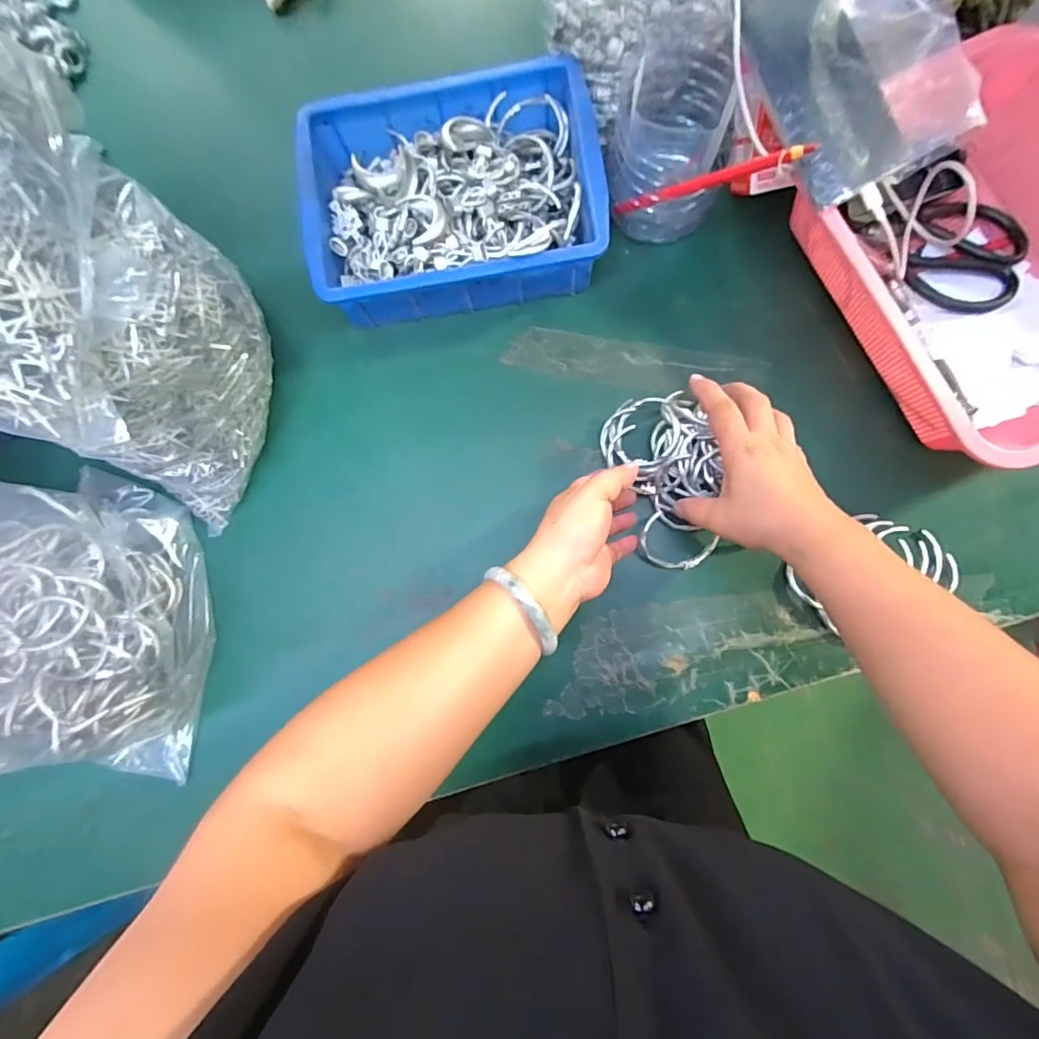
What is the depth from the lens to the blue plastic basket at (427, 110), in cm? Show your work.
Edge pixels: (298, 217), (604, 163)
Actual size across the view: about 27.1 cm
Apparent size = sqrt((604 - 298)^2 + (217 - 163)^2) = 311 px
Focal length: about 510 px
Depth = focal length * actual size / apparent size = 510 * 27.1 / 311 = 44.4 cm
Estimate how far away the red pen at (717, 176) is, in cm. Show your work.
Edge pixels: (613, 213), (816, 145)
Actual size across the view: about 16.7 cm
Apparent size = sqrt((816 - 613)^2 + (213 - 145)^2) = 214 px
Depth = focal length * actual size / apparent size = 510 * 16.7 / 214 = 39.8 cm
